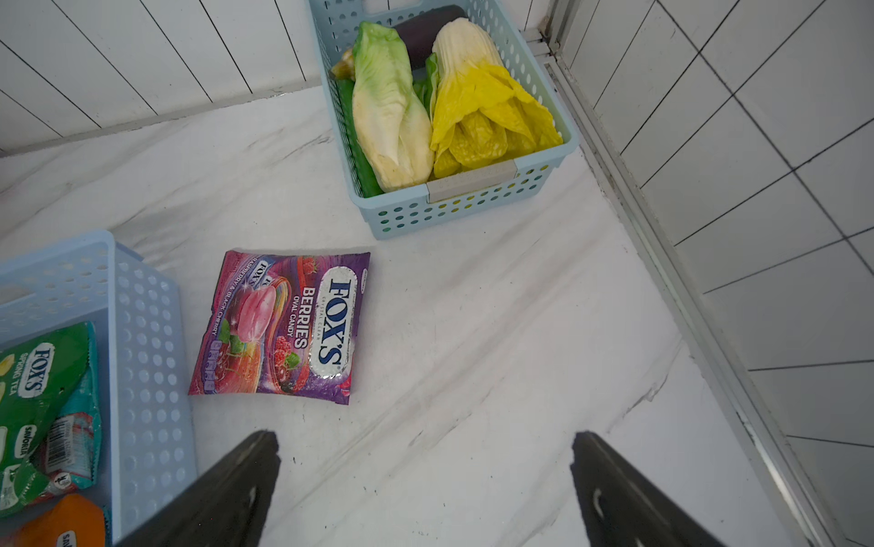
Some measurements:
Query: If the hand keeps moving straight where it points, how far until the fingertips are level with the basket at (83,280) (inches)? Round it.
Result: Approx. 7 in.
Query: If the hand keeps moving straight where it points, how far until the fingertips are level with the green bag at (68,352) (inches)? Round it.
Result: Approx. 6 in.
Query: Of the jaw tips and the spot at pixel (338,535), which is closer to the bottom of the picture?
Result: The spot at pixel (338,535).
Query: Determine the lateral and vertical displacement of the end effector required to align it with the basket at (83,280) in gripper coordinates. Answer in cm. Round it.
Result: Left 31 cm / down 4 cm.
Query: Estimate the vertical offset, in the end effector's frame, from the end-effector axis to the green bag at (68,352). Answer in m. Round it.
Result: Down 0.09 m.
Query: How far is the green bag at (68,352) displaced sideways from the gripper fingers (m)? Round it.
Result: Left 0.32 m.
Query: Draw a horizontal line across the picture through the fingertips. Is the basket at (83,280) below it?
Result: No.
